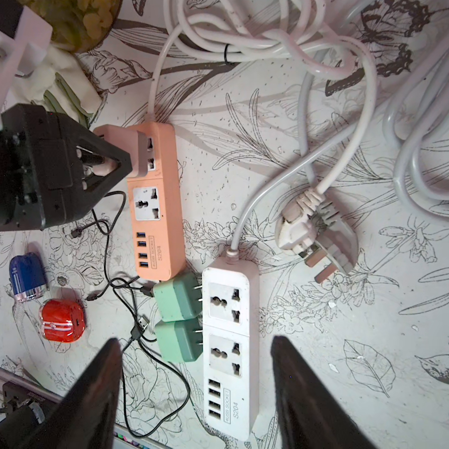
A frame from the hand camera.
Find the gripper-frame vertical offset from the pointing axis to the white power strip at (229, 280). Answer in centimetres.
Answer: down 9.6
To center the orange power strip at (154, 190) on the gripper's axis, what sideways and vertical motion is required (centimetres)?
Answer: left 4.6 / down 4.1
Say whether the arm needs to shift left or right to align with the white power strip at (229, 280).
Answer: right
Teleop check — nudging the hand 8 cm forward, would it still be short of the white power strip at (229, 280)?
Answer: yes
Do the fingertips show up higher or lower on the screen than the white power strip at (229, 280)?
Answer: lower
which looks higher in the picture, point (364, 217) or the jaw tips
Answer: point (364, 217)
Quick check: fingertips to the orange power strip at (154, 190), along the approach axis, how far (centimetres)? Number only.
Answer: 20.6
